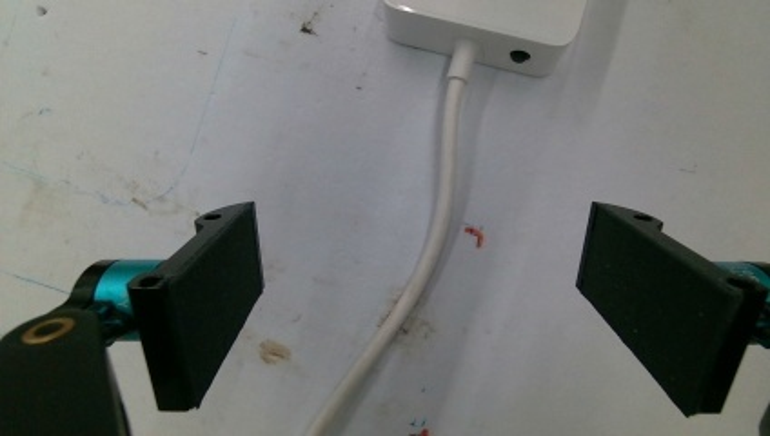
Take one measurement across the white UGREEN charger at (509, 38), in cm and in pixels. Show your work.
True size ≈ 8.3 cm
Edge pixels: (391, 38), (574, 38)
Size in pixels = 574 − 391 = 183 px
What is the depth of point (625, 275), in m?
0.089
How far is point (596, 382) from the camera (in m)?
0.177
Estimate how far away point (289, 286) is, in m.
0.195
